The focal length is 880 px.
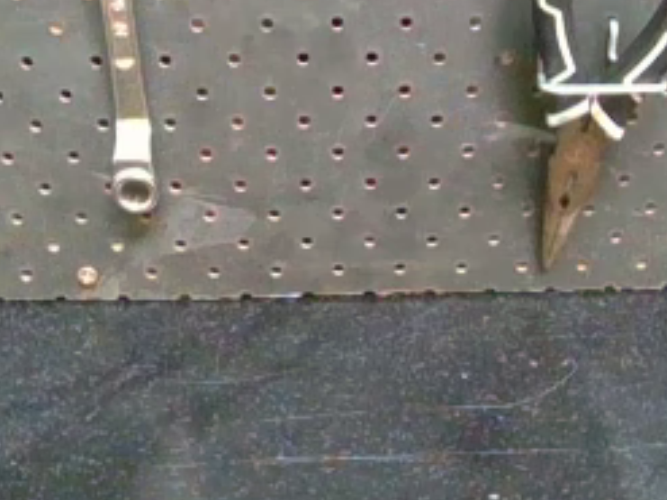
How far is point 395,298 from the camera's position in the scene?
375mm

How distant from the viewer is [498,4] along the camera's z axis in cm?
31.9

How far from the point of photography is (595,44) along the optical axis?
327 millimetres

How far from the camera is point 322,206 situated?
35.7cm

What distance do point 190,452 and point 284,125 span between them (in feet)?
0.41

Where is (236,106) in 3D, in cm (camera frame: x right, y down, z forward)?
(-3.7, -5.6, 33.6)

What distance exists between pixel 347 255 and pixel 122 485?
0.423 ft

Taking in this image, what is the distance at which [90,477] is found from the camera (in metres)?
0.30

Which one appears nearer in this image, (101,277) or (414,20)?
(414,20)

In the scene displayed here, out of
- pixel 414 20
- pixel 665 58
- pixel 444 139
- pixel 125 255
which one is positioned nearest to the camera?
pixel 665 58

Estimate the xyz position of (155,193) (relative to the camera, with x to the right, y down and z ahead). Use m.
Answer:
(-0.071, -0.023, 0.351)

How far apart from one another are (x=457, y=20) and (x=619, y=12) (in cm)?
6.1

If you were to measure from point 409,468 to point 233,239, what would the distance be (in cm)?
12.1

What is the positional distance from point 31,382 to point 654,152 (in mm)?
259

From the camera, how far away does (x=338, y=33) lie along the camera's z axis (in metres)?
0.32

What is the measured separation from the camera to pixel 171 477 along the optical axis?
0.975ft

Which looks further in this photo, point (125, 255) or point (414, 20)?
point (125, 255)

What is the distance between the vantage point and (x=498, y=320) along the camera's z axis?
0.36 metres

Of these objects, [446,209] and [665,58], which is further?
[446,209]

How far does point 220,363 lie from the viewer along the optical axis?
343mm

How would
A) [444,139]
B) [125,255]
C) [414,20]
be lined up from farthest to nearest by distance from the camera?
[125,255]
[444,139]
[414,20]

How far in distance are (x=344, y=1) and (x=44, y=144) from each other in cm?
13.0

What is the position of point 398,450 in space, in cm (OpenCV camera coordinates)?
(2.3, 6.8, 30.7)
